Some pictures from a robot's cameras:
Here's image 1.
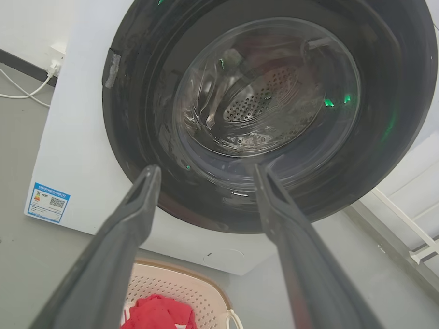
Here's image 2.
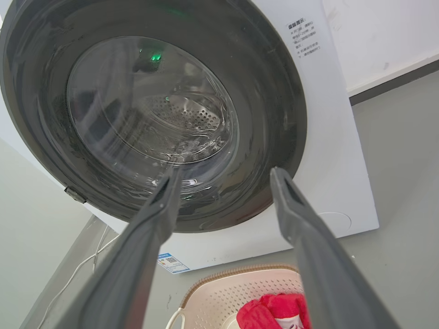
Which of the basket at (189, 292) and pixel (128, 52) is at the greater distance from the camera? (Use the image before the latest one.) The basket at (189, 292)
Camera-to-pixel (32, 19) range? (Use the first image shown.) 81.7 cm
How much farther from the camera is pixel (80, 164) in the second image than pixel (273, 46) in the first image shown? 10.0 cm
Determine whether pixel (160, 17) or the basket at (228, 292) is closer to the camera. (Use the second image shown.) Pixel (160, 17)
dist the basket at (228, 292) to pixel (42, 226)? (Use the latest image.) 106.3 cm
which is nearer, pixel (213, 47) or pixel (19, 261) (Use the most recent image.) Pixel (213, 47)
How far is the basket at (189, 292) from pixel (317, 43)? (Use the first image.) 56.3 cm
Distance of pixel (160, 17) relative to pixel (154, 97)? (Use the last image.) 16.6 cm
